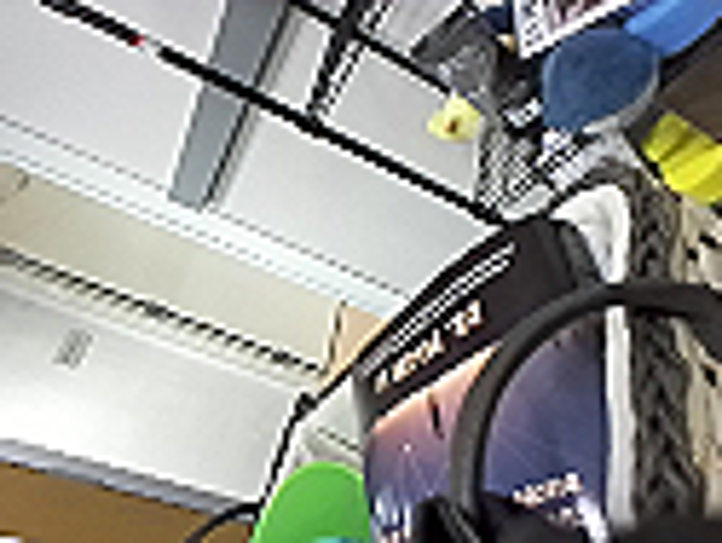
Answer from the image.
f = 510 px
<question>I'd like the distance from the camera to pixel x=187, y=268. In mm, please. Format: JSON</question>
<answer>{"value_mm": 3075}</answer>
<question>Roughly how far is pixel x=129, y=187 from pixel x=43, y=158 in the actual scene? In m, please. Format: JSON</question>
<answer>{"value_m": 0.299}</answer>
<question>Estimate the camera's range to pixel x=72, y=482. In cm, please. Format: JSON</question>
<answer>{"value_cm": 132.4}</answer>
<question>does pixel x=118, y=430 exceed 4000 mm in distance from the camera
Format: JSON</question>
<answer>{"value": false}</answer>
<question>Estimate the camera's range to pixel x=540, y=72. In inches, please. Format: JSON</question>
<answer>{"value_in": 33.8}</answer>
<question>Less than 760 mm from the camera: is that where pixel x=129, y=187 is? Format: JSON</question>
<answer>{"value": false}</answer>
